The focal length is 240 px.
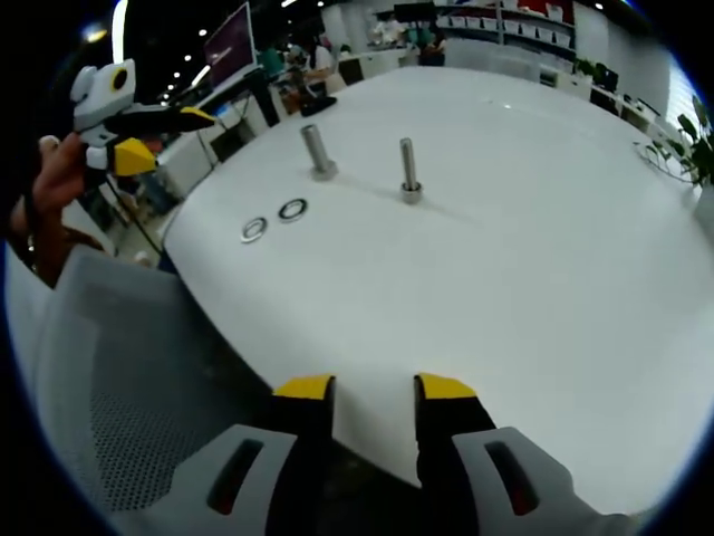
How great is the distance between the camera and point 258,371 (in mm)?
149

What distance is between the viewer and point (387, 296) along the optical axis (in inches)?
6.36

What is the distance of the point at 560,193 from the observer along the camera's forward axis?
17.9 centimetres

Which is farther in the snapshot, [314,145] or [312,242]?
[314,145]

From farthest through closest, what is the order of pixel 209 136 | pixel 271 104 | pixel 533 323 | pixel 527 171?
pixel 209 136
pixel 271 104
pixel 527 171
pixel 533 323

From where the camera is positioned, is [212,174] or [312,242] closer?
[312,242]

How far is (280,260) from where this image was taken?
0.673 feet

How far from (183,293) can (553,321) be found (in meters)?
0.38

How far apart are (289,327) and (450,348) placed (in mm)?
112

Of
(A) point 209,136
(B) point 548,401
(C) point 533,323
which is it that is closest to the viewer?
(B) point 548,401

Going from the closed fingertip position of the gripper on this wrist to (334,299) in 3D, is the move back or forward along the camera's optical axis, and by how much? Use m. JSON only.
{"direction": "forward", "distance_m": 0.044}

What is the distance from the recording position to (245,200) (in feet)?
0.95

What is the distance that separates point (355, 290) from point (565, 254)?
0.18 meters

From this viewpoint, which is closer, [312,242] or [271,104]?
[312,242]

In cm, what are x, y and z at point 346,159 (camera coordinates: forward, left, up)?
(28.6, 2.4, 15.0)

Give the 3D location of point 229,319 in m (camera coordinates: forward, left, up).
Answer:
(0.181, 0.119, -0.041)

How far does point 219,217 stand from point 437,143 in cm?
32.0

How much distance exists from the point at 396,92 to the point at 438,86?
0.412 ft

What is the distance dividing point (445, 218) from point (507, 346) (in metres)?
0.12

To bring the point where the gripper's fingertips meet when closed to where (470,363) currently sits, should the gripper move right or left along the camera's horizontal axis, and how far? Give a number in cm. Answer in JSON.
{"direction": "right", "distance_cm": 5.8}

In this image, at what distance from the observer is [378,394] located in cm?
12.6

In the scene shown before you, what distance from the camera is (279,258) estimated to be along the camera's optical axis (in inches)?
8.14

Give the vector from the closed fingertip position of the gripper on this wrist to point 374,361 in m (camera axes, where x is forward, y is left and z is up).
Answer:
(0.013, -0.002, 0.008)

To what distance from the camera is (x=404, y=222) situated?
19.7 cm

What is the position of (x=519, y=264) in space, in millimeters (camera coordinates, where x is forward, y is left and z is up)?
(150, -115, 7)

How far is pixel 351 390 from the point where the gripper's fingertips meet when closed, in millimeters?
16

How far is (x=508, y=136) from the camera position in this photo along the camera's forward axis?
25.8 cm
